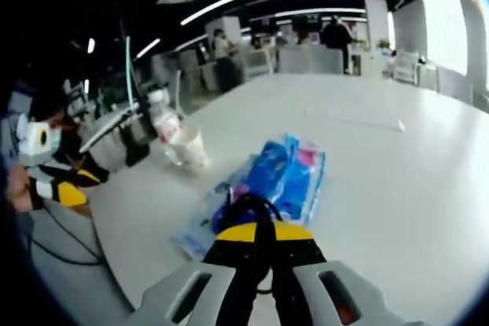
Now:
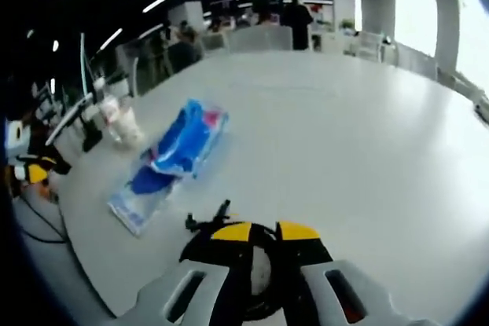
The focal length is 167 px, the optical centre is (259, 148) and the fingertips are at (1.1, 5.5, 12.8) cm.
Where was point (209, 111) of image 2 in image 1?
[304, 148]
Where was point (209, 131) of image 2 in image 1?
[308, 172]
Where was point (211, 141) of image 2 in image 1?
[315, 184]
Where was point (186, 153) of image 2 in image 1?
[291, 197]
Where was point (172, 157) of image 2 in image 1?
[277, 201]
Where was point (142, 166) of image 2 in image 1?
[223, 203]
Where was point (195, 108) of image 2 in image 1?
[293, 145]
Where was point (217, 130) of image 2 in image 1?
[318, 171]
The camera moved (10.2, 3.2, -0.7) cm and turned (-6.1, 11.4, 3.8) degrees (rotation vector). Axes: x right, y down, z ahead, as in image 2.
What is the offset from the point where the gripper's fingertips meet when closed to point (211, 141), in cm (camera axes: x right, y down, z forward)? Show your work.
Match in image 1: (315, 184)
Lens distortion: small
Corrected for the turn = (315, 184) rotated by (6.1, -11.4, -3.8) degrees = (281, 162)
Parallax in x = 281 - 211 = 70 px
Pixels from centre = 281 - 259 = 22 px
Depth = (focal length * move right - pixels from centre * move ahead) / parallax = (167 * 10.2 - 22 * (-0.7)) / 70 = (1703.4 - (-15.4)) / 70 = 1718.8 / 70 = 24.6 cm
Right of the camera = (x - centre x) * depth / focal length = (211 - 259) * 24.6 / 167 = -7.1 cm
Down from the camera = (y - centre y) * depth / focal length = (141 - 148) * 24.6 / 167 = -1.0 cm
From the fingertips = (right, down, depth) - fingertips = (-7.1, -1.0, 24.6) - (1.1, 5.5, 12.8) = (-8.2, -6.5, 11.8) cm
Between the fingers? no
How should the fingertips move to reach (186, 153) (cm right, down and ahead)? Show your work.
Match in image 1: (291, 197)
Lens distortion: too large to triangulate
Estimated depth ~ 21.5 cm
Right of the camera ~ -10.0 cm
Down from the camera ~ 0.7 cm
From the fingertips = (right, down, depth) - fingertips = (-10.0, 0.7, 21.5) - (1.1, 5.5, 12.8) = (-11.1, -4.8, 8.7) cm
Between the fingers? no
